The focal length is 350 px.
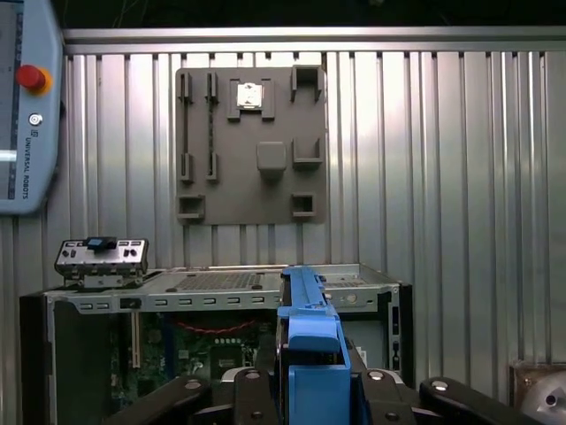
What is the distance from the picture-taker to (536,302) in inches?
19.62

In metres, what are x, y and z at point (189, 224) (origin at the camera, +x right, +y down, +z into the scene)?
(-0.129, 0.010, 0.483)

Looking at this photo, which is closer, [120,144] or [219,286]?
[219,286]

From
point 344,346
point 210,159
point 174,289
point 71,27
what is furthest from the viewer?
point 71,27

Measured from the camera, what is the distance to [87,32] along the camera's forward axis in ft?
1.588

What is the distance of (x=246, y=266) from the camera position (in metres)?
0.476

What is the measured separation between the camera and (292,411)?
0.113 metres

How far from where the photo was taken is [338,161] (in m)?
0.493

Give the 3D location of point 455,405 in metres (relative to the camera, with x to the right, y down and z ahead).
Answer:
(0.049, 0.054, 0.099)

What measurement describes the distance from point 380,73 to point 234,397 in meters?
0.497

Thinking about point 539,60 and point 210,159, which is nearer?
point 210,159

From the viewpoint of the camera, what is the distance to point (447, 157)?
497 mm

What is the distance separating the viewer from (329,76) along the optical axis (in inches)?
19.42

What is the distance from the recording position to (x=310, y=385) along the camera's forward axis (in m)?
0.115

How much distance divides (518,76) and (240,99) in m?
0.403

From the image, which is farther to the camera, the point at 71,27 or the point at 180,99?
the point at 71,27

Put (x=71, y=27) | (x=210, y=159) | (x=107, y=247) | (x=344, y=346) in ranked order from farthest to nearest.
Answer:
(x=71, y=27) → (x=210, y=159) → (x=107, y=247) → (x=344, y=346)

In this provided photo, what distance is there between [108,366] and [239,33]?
1.599ft

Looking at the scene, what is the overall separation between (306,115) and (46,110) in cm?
34.1

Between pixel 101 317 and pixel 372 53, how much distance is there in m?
0.512

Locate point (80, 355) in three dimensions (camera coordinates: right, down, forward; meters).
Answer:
(-0.220, 0.150, 0.377)

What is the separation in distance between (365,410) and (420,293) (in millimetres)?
438

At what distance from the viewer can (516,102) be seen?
500 millimetres
